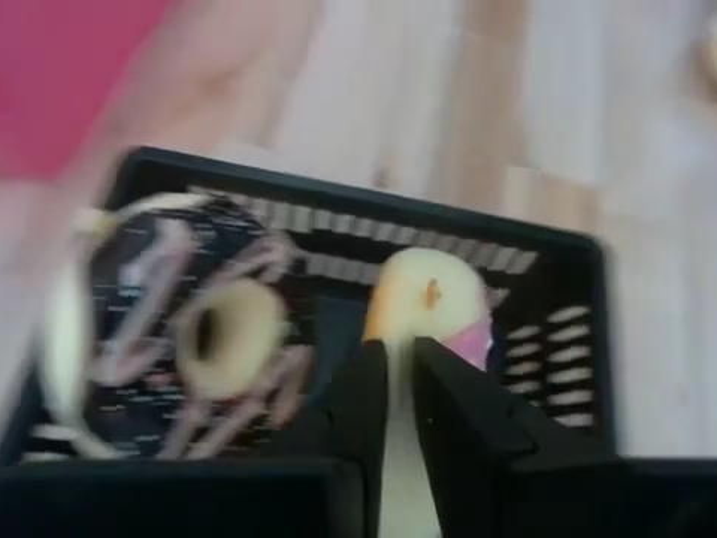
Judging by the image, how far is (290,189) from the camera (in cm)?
14.9

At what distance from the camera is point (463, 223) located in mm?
153

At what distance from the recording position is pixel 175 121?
0.222 m

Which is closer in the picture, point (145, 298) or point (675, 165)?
point (145, 298)

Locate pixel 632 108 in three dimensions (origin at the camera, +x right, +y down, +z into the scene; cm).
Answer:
(14.8, -8.7, 26.0)

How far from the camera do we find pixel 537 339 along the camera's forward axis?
171 mm

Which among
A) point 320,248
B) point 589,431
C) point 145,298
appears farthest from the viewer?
point 320,248

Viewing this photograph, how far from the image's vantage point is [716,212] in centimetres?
23.6

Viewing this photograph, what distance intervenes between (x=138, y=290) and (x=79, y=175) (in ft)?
0.399

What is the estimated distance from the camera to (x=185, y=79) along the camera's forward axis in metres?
0.232

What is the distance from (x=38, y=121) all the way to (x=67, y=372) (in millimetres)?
150

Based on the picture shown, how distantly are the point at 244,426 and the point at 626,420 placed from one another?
0.149 m

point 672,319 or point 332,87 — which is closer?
point 672,319

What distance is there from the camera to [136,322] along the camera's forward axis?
11.2cm

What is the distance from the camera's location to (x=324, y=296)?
0.627 feet

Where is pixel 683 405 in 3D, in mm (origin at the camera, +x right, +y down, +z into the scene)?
(131, 55, 193)

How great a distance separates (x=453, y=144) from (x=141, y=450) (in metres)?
0.186

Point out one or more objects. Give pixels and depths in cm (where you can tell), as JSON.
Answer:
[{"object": "drizzled donut", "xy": [199, 336], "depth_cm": 12.6}, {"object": "pink donut", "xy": [430, 299]}]
